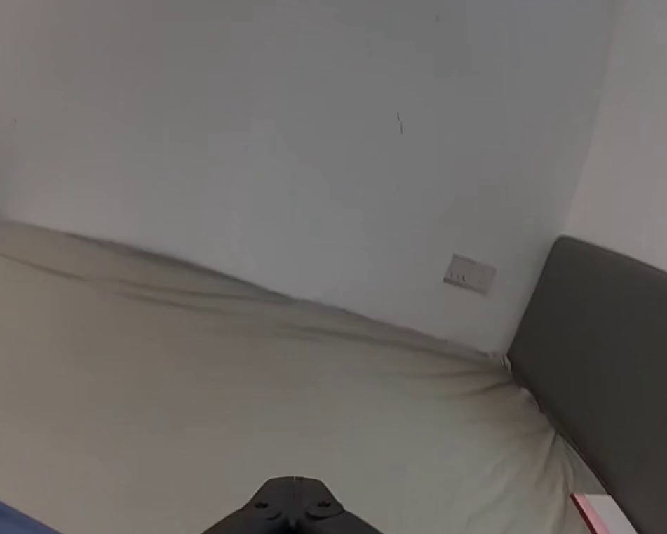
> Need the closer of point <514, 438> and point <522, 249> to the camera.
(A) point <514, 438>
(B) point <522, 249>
A
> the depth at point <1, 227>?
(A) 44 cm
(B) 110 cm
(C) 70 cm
B
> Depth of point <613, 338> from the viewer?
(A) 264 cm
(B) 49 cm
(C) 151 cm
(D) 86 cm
D
